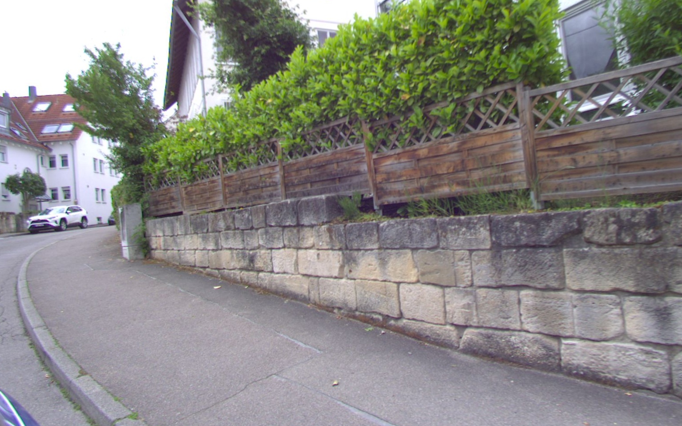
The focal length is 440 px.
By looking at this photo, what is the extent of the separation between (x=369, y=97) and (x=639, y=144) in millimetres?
2523

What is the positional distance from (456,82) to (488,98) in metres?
0.33

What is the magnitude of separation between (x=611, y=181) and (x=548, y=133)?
1.93ft

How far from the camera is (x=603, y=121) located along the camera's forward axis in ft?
10.3

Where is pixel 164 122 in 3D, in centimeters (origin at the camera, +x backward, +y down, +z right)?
(-1191, -233, -463)

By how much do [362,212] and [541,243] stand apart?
2.22m

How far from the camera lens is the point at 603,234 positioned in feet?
9.02

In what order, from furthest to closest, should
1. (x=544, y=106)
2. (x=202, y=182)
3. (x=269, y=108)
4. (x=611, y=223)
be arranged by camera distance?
(x=202, y=182) → (x=269, y=108) → (x=544, y=106) → (x=611, y=223)

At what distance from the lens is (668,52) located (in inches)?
128

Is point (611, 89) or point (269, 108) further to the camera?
point (269, 108)

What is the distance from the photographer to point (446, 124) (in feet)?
13.3

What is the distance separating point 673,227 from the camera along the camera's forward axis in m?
2.50

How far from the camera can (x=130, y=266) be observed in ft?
29.1

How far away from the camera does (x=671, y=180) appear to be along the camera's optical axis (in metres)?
2.89

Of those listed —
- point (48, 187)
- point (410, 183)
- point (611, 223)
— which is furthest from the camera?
point (48, 187)

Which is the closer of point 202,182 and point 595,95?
point 595,95

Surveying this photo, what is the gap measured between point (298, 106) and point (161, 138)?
576 centimetres

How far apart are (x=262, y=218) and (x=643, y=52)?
14.3ft

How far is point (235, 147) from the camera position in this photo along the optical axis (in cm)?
706

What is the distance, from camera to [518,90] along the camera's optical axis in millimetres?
3577

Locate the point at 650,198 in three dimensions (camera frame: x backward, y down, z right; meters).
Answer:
(-3.17, -0.10, 2.30)

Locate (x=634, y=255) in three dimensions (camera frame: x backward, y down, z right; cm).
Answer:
(-262, 25, 179)

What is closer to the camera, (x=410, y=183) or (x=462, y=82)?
(x=462, y=82)
